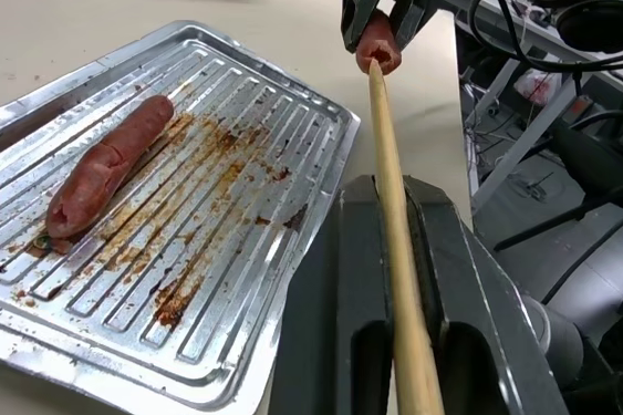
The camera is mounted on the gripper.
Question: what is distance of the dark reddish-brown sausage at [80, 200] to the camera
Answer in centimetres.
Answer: 16.9 centimetres

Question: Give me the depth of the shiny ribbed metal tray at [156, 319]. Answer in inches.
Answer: 6.3 inches

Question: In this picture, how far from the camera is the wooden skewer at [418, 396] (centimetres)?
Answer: 5.5 centimetres

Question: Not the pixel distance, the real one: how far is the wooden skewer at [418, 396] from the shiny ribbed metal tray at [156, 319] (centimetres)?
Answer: 13.6 centimetres

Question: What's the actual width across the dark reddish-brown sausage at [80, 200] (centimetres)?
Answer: 1.8 centimetres

